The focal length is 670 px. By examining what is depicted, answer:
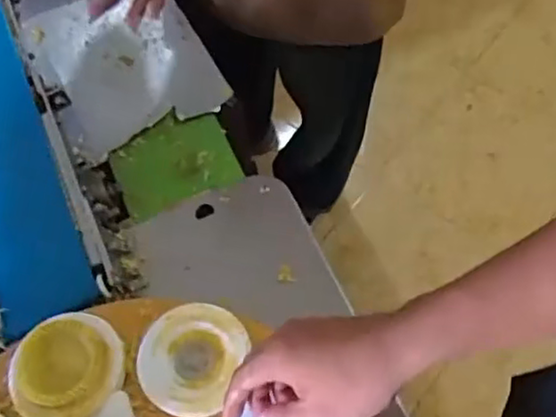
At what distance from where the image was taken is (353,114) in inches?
45.89

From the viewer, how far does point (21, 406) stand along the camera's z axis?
1.890 feet

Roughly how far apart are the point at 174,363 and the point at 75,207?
8.04 inches

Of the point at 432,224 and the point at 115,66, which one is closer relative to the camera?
the point at 115,66

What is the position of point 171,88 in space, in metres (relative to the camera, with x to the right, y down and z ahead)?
(-0.134, -0.152, 0.868)

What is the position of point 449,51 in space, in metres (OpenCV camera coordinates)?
(0.453, -0.414, 1.758)

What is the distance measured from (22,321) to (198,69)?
1.311ft

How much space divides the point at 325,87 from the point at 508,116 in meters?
0.687

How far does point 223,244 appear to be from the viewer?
0.721m

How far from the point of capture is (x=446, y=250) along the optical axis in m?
1.536

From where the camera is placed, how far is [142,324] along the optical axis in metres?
0.624

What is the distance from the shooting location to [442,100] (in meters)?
1.706

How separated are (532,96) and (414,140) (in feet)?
1.009

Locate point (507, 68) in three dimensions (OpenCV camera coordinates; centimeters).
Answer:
(58.6, -35.8, 169.2)

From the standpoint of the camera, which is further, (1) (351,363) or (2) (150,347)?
(2) (150,347)

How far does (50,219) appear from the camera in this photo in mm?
748

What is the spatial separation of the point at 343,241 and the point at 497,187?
1.271ft

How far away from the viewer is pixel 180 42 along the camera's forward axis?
90.3 centimetres

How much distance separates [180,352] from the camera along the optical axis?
0.597 meters

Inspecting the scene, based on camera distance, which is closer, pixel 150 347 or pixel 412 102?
pixel 150 347

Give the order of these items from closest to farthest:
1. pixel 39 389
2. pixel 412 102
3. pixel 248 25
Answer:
pixel 39 389, pixel 248 25, pixel 412 102

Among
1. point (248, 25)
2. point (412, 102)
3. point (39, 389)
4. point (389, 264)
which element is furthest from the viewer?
point (412, 102)

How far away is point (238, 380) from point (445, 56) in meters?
1.436
